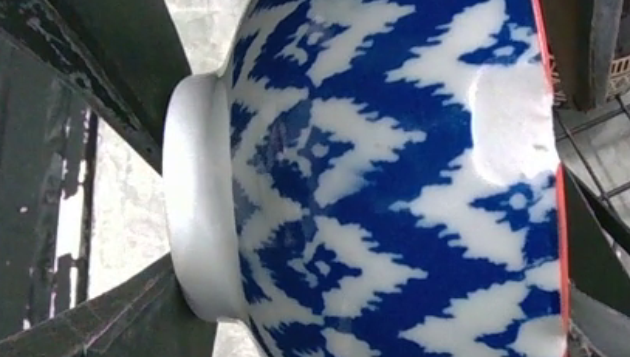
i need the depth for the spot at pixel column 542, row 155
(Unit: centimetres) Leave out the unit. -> 7.4
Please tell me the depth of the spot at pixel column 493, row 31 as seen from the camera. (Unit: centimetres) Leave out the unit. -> 7.8
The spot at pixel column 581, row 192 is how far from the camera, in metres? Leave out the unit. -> 0.266
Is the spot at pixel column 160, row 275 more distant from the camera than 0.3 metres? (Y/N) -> N
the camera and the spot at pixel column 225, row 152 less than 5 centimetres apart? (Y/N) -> N
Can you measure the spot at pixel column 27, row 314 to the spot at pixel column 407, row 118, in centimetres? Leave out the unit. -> 27.8
